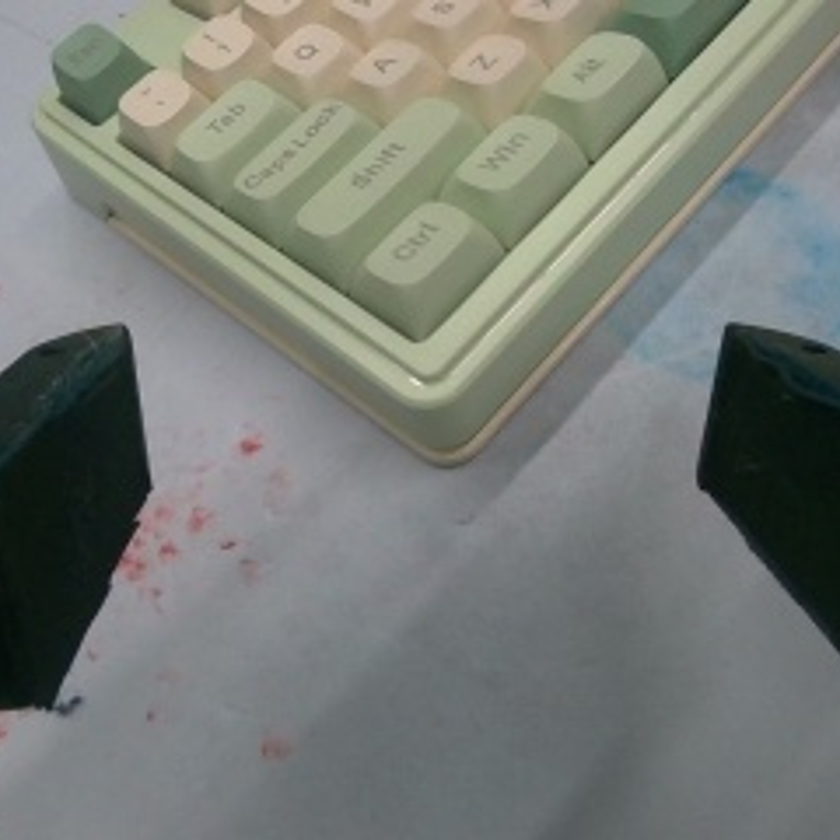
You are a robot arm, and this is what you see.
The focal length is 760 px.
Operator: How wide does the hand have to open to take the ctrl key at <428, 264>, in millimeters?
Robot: The ctrl key at <428, 264>: about 22 millimeters.
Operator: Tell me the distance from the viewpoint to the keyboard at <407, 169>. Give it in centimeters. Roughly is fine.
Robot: 14 centimeters, roughly.
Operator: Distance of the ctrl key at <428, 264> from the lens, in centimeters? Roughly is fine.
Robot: Somewhere near 13 centimeters.
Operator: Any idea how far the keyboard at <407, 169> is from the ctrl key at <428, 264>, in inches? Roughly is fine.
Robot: roughly 1 inch
